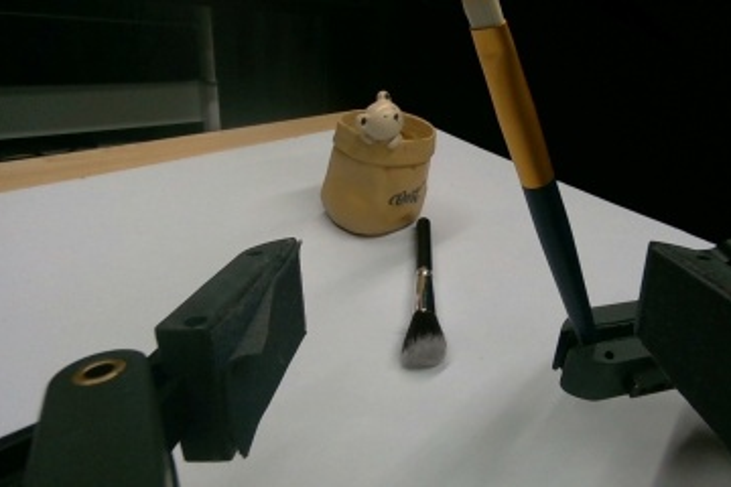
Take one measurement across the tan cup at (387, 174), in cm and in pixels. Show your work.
Physical span ≈ 7.1 cm
Edge pixels: (330, 164), (424, 181)
Span in the image = √((424 - 330)² + (181 - 164)²) = 96 px
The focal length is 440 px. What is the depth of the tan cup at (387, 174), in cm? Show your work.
Depth = focal length × physical span / span in the image = 440 × 7.1 / 96 = 32.5 cm
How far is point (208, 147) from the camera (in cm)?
45.5
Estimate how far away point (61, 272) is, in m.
0.254
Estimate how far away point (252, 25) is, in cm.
178.3
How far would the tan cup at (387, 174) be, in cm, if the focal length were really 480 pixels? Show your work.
Depth = focal length × physical span / span in the image = 480 × 7.1 / 96 = 35.5 cm
